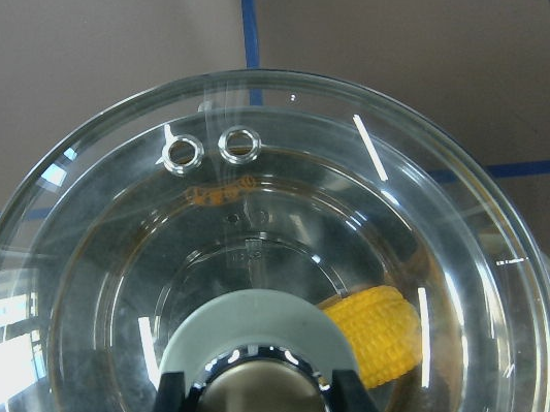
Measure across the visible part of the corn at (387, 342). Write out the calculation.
Physical size ≈ 4.6 cm
Opposite edges: (358, 292), (405, 373)
Size in the image = √((405 - 358)² + (373 - 292)²) = 94 px
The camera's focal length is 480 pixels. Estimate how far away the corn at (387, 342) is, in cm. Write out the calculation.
Depth = focal length × physical size / size in the image = 480 × 4.6 / 94 = 23.5 cm
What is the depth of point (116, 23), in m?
0.399
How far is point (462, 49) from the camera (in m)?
0.369
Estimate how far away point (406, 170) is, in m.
0.227
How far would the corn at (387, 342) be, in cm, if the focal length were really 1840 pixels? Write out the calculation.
Depth = focal length × physical size / size in the image = 1840 × 4.6 / 94 = 90.0 cm
